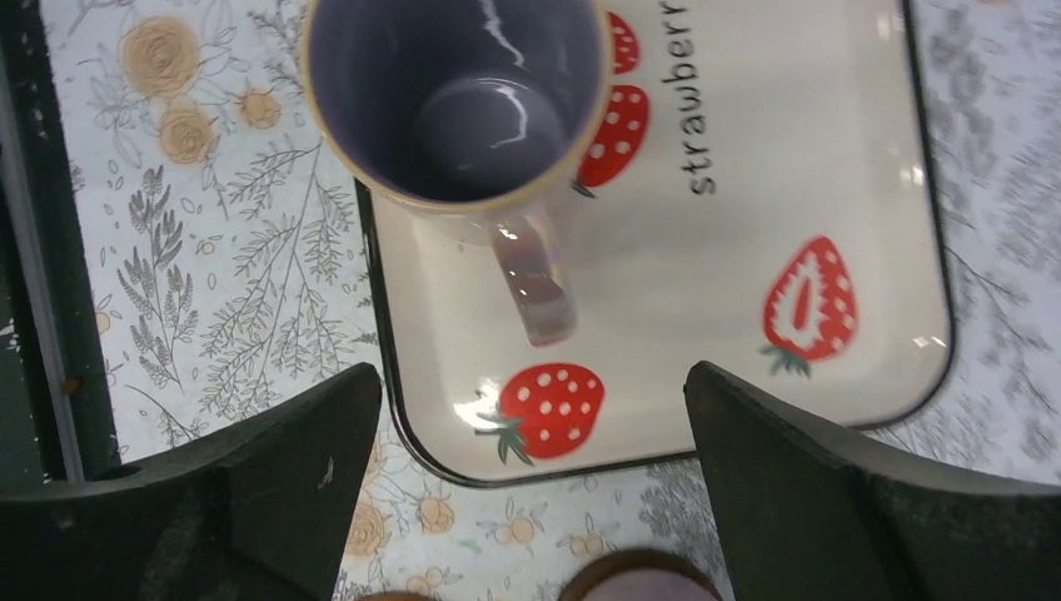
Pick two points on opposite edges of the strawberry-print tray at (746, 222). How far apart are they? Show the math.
Real span ≈ 26.7 cm
Edges: (374, 272), (931, 182)
Span in the image = √((931 − 374)² + (272 − 182)²) = 564 px
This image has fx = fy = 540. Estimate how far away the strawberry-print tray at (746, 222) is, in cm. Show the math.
Depth = focal length × real span ÷ span in the image = 540 × 26.7 ÷ 564 = 25.6 cm
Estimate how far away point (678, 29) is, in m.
0.26
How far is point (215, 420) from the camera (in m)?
0.27
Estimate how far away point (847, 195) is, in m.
0.26
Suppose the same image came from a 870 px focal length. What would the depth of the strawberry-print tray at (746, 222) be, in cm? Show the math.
Depth = focal length × real span ÷ span in the image = 870 × 26.7 ÷ 564 = 41.2 cm
